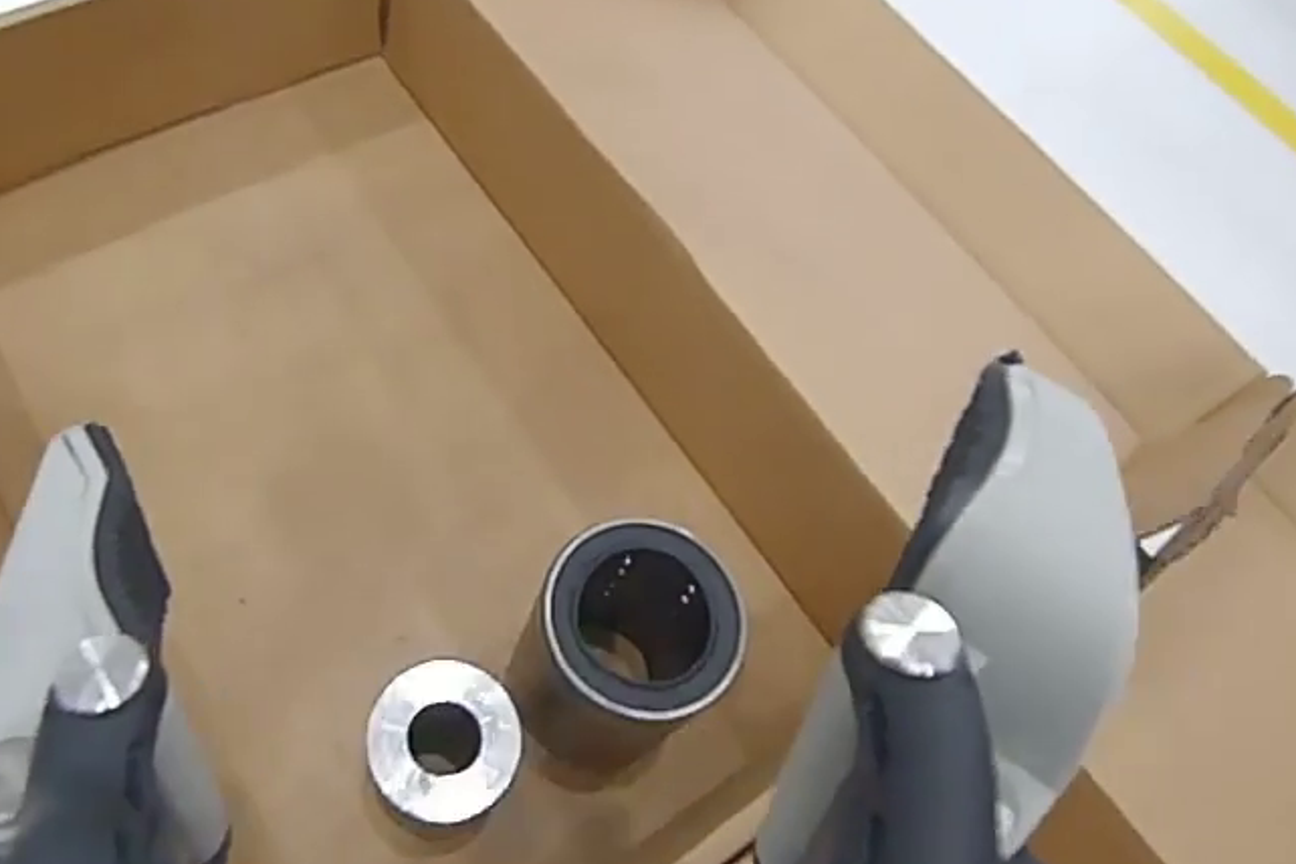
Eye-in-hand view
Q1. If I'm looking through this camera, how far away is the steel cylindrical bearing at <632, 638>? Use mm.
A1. 273 mm or so.

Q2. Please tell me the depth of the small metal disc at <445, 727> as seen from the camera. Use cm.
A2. 24.6 cm or so.

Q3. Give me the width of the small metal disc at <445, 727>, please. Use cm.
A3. 3.8 cm

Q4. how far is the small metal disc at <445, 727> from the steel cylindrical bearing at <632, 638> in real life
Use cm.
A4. Straight line: 5.9 cm.

